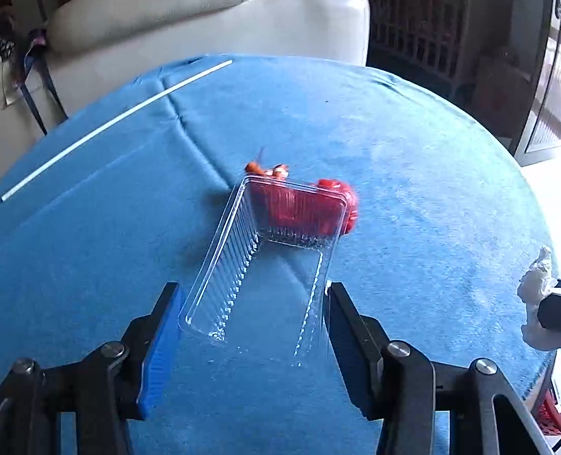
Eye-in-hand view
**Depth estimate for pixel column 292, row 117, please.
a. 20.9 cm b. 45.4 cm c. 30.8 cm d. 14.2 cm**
b.

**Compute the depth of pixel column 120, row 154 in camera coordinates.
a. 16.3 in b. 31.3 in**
a.

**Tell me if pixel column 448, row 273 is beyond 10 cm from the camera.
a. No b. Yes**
b.

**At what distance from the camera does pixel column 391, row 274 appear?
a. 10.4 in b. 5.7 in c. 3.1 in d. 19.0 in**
a.

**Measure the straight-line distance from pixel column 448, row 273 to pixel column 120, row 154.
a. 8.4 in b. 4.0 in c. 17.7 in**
c.

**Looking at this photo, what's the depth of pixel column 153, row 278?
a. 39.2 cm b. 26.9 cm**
b.

